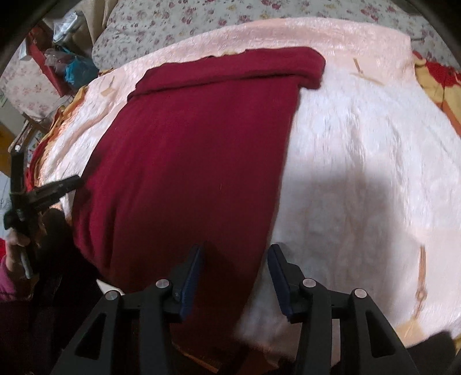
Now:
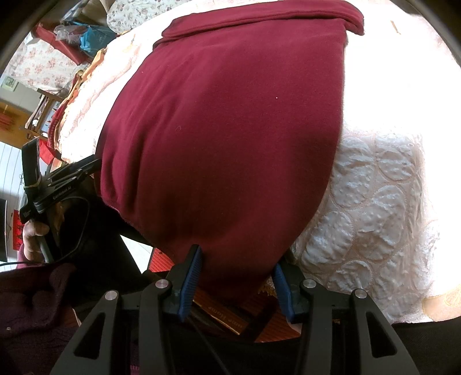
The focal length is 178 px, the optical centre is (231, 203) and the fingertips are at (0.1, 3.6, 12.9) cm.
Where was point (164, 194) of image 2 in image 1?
[136, 258]
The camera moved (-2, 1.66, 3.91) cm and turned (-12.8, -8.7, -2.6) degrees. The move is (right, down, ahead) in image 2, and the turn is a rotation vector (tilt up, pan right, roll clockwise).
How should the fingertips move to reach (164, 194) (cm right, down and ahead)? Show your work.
In image 1: (136, 258)
Lens distortion: too large to triangulate
Depth by eye ≈ 14.7 cm
Right of the camera ≈ -5.9 cm
Down from the camera ≈ -0.8 cm
Offset = (right, down, depth) - fingertips = (-5.9, -0.8, 14.7) - (0.1, 3.6, 12.9) = (-6.0, -4.4, 1.8) cm
Between the fingers? no
